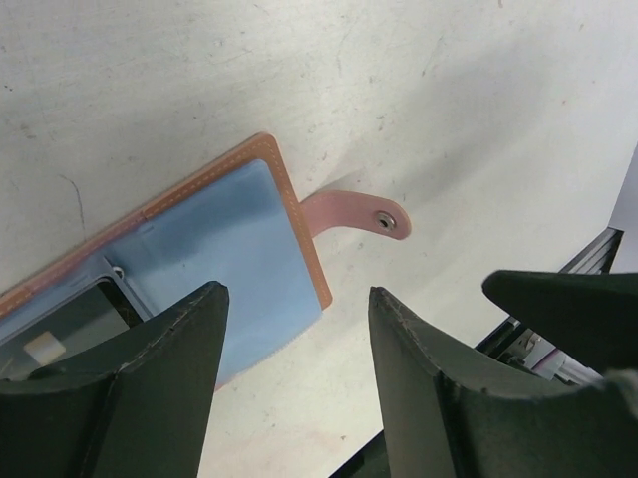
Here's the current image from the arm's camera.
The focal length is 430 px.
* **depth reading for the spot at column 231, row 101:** 6.2 inches
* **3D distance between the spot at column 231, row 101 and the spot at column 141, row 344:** 3.9 inches
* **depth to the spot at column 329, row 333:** 10.2 inches
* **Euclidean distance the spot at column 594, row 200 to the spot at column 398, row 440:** 19.6 inches
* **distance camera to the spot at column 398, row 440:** 3.8 inches
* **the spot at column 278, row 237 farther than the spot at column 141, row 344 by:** 3.9 inches
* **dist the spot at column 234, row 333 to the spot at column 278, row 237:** 1.9 inches
